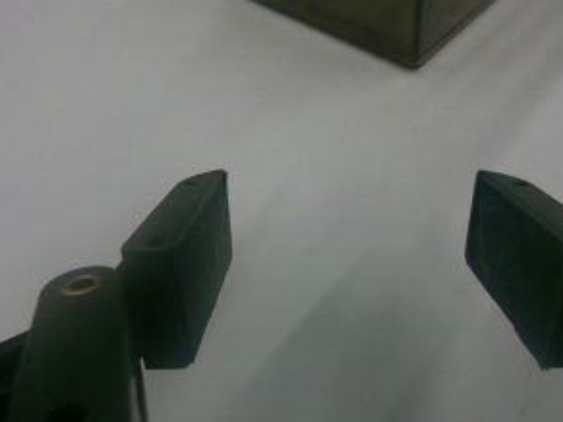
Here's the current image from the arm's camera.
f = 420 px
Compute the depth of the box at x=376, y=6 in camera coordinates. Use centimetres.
16.5
